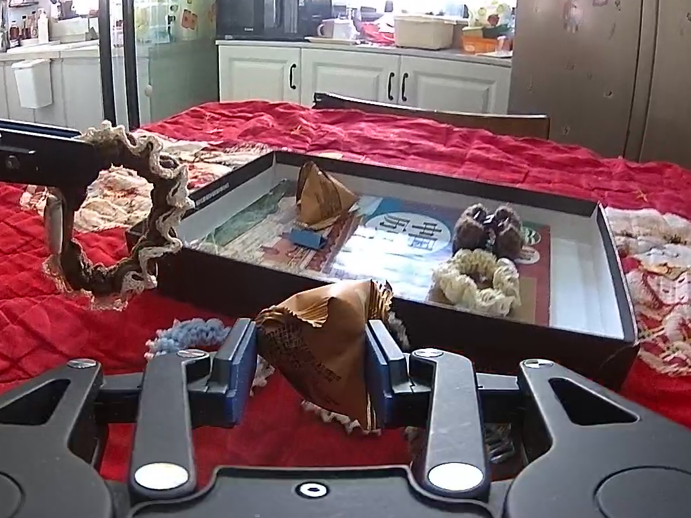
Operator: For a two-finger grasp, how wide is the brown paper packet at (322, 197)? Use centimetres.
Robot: About 4.3 centimetres
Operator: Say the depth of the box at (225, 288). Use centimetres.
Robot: About 29.8 centimetres
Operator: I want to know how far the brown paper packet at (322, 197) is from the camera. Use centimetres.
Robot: About 40.7 centimetres
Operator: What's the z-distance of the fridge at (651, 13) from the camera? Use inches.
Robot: About 44.3 inches
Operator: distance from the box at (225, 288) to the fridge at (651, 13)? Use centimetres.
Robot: About 146.7 centimetres
